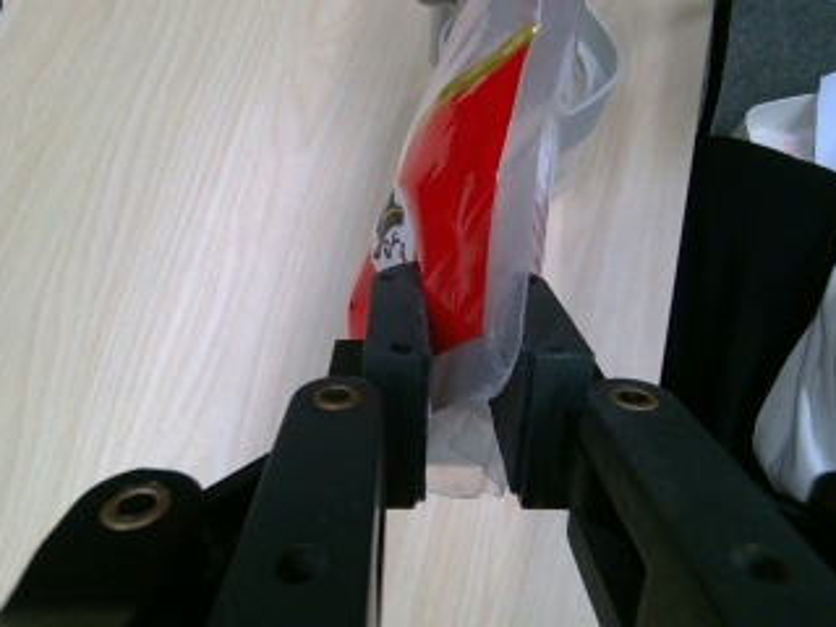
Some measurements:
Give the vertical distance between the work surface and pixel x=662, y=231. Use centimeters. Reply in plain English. Relative to the work surface, the height of pixel x=662, y=231 is 0.0 cm.
